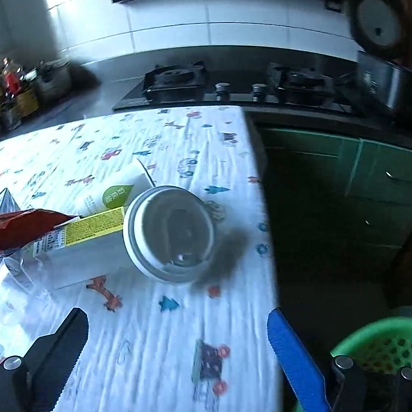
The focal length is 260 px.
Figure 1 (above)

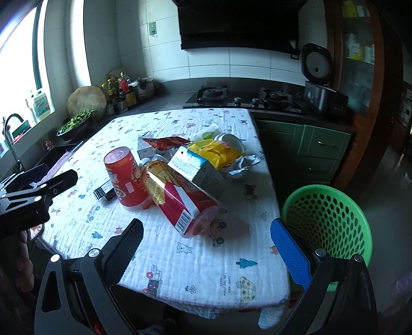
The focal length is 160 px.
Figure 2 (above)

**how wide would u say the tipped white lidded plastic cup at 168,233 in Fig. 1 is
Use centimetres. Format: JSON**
{"answer_cm": 8.4}

